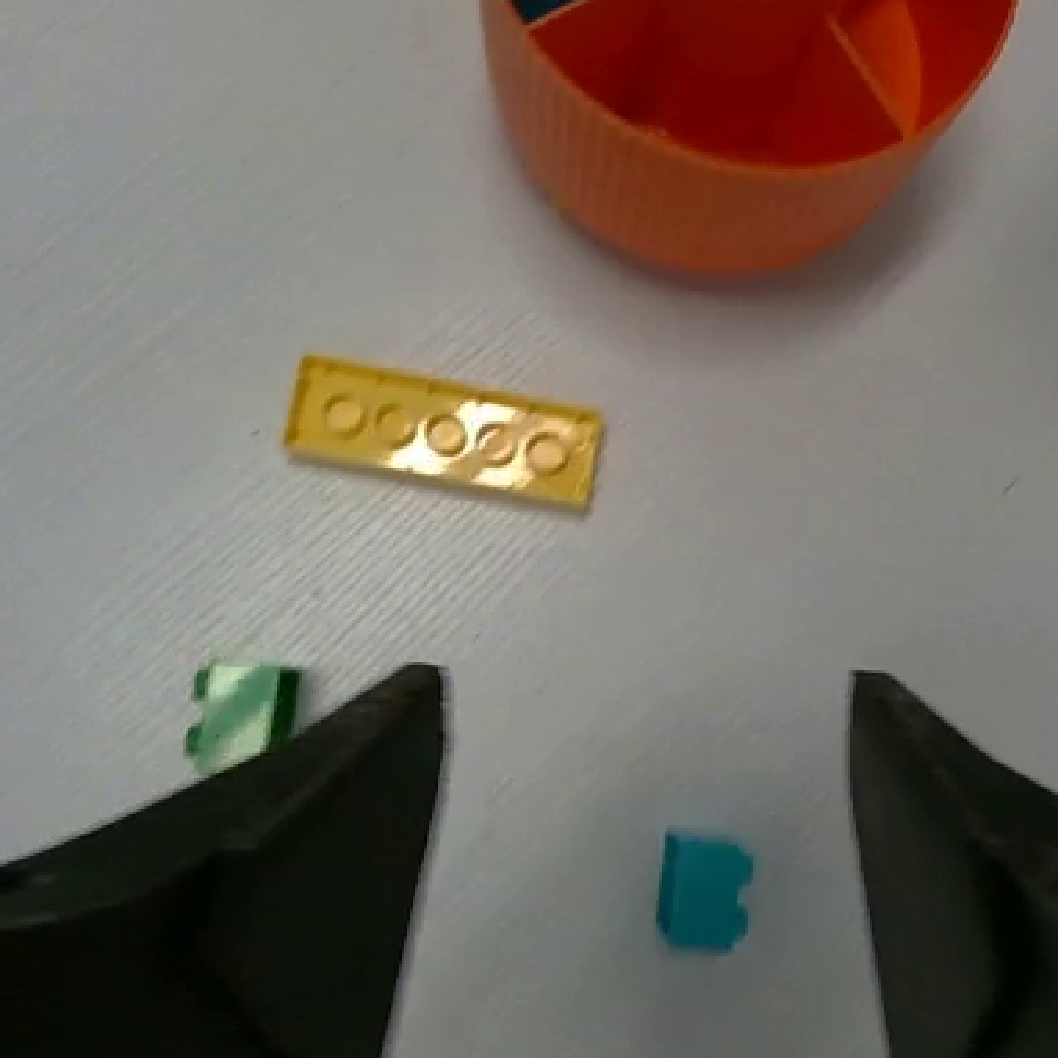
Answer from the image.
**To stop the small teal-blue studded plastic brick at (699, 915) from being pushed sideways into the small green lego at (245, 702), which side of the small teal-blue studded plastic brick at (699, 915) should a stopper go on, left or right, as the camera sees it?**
left

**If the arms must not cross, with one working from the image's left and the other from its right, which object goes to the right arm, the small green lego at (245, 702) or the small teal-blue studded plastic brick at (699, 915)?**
the small teal-blue studded plastic brick

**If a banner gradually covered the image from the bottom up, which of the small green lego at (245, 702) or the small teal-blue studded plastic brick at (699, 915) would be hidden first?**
the small teal-blue studded plastic brick

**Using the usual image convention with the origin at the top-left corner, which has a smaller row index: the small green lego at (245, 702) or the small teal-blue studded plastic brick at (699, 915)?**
the small green lego

